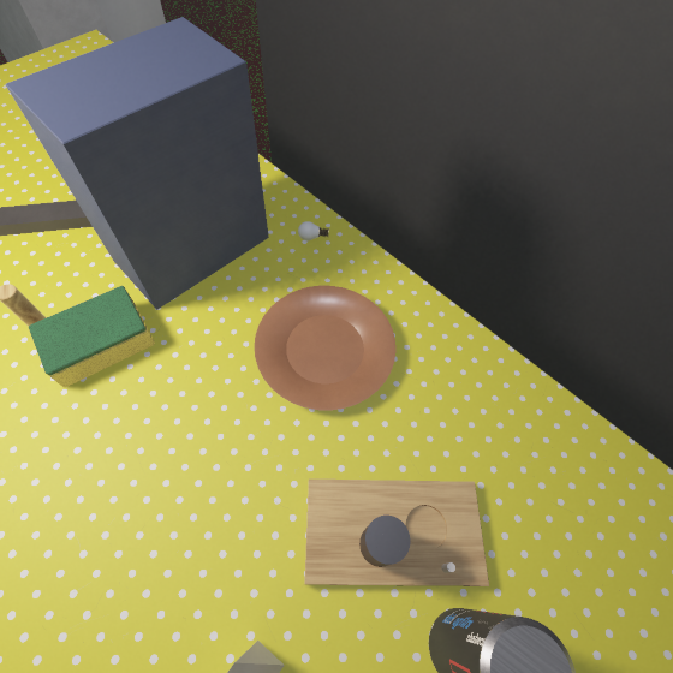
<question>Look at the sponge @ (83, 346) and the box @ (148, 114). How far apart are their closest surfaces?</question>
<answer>1.4 centimetres.</answer>
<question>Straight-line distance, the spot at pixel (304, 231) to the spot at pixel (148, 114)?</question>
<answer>22.8 centimetres.</answer>
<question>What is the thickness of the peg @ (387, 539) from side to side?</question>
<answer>3.4 centimetres.</answer>
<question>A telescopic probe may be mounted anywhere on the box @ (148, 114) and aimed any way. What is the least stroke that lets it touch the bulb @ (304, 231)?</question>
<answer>3.7 centimetres.</answer>
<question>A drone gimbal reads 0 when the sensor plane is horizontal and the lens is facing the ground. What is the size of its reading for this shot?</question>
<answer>30 deg.</answer>
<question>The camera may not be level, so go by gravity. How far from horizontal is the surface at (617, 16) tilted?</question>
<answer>90 deg.</answer>
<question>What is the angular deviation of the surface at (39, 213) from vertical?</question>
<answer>90 deg.</answer>
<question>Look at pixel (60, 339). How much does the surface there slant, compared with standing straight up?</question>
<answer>90 deg.</answer>
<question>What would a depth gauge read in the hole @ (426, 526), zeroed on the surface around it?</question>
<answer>0.4 centimetres.</answer>
